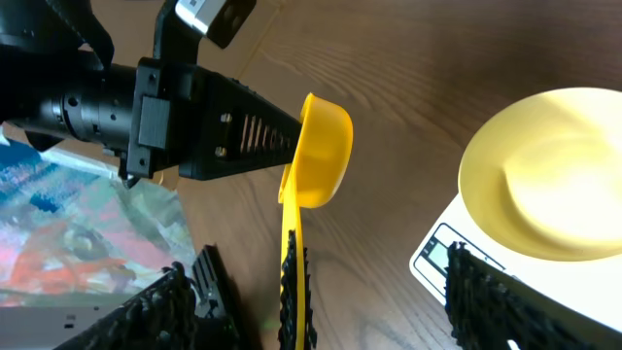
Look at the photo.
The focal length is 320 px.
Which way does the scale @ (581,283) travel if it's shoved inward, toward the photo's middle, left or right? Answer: left
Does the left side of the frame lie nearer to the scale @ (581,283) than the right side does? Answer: no
